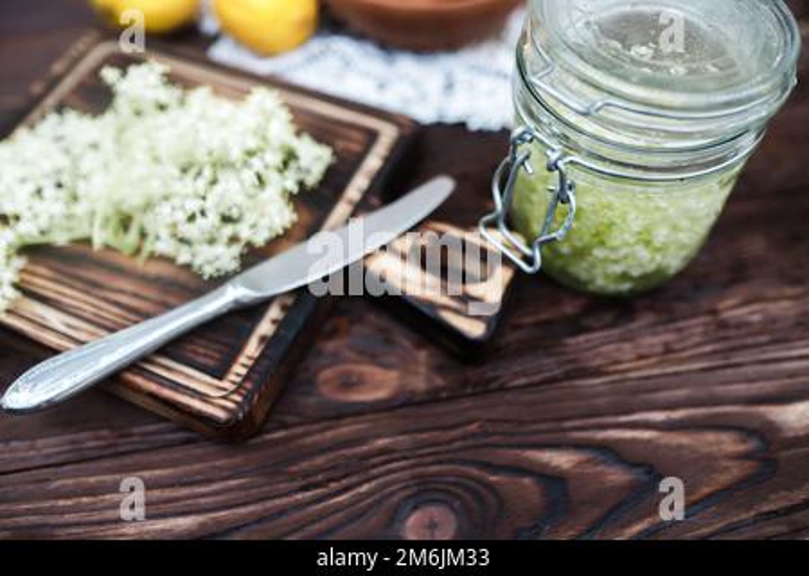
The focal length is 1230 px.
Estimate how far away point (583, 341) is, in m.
0.54
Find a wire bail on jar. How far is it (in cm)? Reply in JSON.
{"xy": [507, 200], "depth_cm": 52.4}
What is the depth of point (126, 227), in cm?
55.9
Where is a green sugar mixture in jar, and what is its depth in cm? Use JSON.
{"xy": [622, 229], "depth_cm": 50.8}
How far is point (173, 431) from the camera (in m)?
0.52
